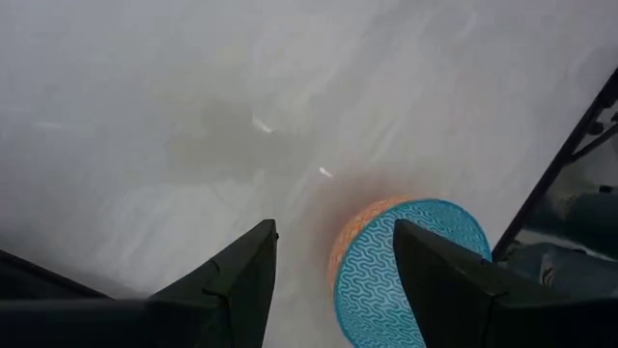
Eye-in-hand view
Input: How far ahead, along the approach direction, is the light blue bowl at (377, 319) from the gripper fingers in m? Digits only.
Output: 0.07
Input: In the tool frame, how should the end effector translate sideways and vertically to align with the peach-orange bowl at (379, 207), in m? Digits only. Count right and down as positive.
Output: [0.04, 0.04]
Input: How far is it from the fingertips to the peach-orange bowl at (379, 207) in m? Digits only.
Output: 0.12
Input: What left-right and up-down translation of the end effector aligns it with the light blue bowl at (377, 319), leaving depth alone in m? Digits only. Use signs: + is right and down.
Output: [0.04, 0.11]
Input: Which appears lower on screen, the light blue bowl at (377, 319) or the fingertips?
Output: the light blue bowl at (377, 319)
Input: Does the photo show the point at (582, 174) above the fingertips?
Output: yes
